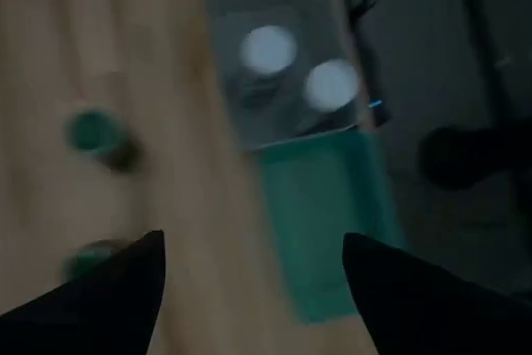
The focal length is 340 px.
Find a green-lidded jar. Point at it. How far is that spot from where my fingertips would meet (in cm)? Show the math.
Where the fingertips would meet: at (261, 245), depth: about 10.9 cm
Green-lidded jar: at (98, 138), depth: about 29.4 cm
Ahead = object depth - fingertip depth = 29.4 - 10.9 = 18.5 cm
Right of the fingertips: about -12.5 cm
Down from the fingertips: about -6.2 cm
Distance = sqrt(ahead^2 + right^2 + down^2) = sqrt(18.5^2 + (-12.5)^2 + (-6.2)^2) = 23.2 cm
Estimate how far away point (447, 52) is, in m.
1.364
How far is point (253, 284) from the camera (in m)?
0.400
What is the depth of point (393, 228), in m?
0.353
